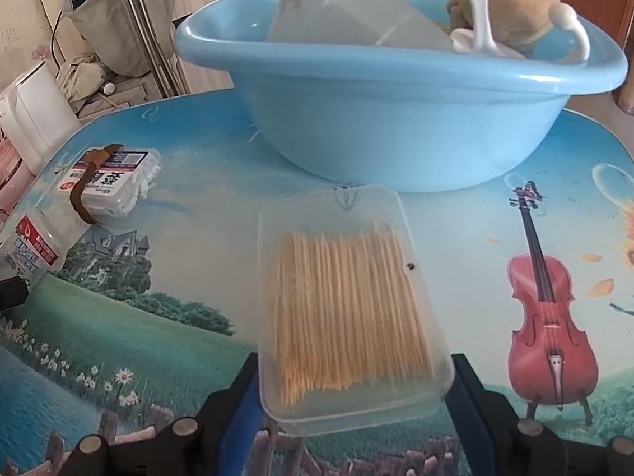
**Can you measure the pale blue plastic basin at (353, 114) to the frosted plastic container at (331, 216)? (in centimetres)**
roughly 5.8 centimetres

**To grasp the frosted plastic container at (331, 216), what opening width is needed? (in centimetres)**
roughly 7.0 centimetres

**What's the distance from my viewpoint to the pale blue plastic basin? (in centimetres)**
roughly 11.8 centimetres

